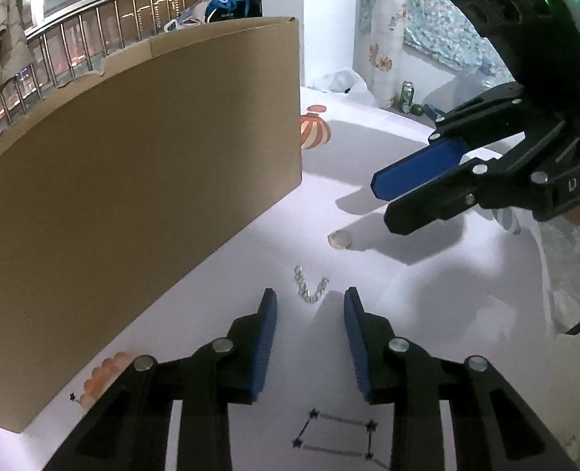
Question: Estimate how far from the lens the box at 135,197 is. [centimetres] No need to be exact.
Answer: 10 cm

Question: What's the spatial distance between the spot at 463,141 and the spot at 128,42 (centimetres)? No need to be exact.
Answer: 232 cm

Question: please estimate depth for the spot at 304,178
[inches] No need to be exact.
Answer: 8 in

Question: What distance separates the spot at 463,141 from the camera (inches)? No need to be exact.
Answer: 5 in

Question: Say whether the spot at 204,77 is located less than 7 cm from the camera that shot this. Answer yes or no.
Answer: No

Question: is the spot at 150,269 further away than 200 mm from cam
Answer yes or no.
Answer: No

